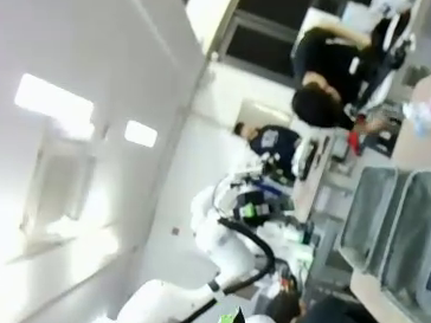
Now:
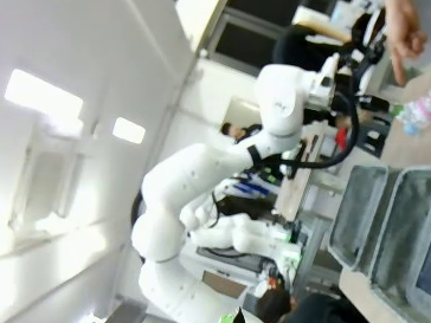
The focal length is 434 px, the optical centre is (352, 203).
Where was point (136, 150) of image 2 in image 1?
[148, 153]
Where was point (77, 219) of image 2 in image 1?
[89, 222]
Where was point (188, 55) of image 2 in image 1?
[200, 58]
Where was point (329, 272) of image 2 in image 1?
[342, 273]
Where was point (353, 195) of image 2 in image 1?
[363, 197]
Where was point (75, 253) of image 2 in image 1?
[87, 256]
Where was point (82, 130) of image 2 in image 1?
[93, 134]
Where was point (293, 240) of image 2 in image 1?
[305, 241]
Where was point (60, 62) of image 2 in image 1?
[71, 66]
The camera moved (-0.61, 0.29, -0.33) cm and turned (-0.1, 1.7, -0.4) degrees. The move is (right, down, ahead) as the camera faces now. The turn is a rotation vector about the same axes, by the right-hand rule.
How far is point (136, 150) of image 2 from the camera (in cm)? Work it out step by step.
Match in image 1: (148, 153)
Lens distortion: too large to triangulate
Depth ≈ 448.3 cm
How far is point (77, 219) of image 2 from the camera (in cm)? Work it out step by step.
Match in image 1: (89, 222)
Lens distortion: too large to triangulate
Depth ≈ 329.2 cm
